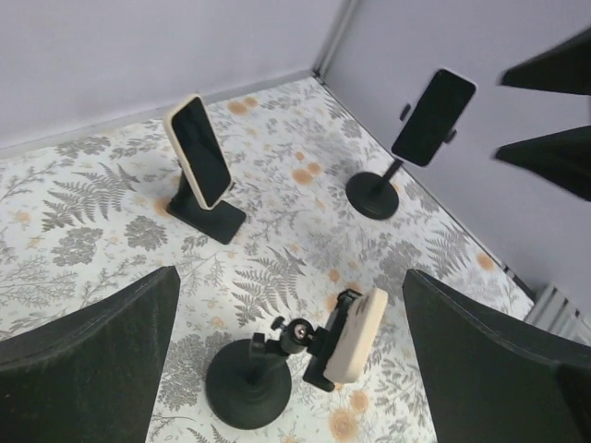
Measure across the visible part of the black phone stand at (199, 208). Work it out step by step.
Physical size ≈ 11.1 cm
Edge pixels: (176, 193), (236, 232)
Size in pixels = √((236 - 176)² + (232 - 193)²) = 72 px
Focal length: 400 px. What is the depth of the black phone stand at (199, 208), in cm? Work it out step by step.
Distance from the camera = focal length · physical size / size in pixels = 400 · 11.1 / 72 = 61.7 cm
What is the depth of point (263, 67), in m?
0.884
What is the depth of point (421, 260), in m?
0.753
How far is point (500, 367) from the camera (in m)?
0.080
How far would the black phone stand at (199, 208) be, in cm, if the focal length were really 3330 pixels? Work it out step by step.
Distance from the camera = focal length · physical size / size in pixels = 3330 · 11.1 / 72 = 513.4 cm
